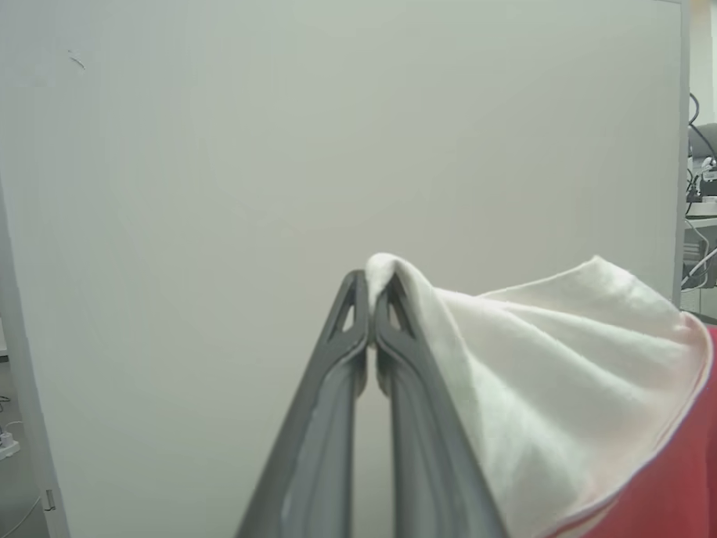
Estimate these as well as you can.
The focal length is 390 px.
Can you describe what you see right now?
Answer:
My gripper is pinching a piece of white fabric in front of a large pale panel, with something red at the lower right and some cables beyond the panel's edges.
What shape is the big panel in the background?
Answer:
It is a flat panel that looks roughly rectangular, with straight side edges.
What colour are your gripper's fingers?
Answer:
Grey
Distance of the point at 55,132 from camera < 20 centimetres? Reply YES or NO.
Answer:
NO.
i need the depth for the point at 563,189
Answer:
About 62.9 centimetres.
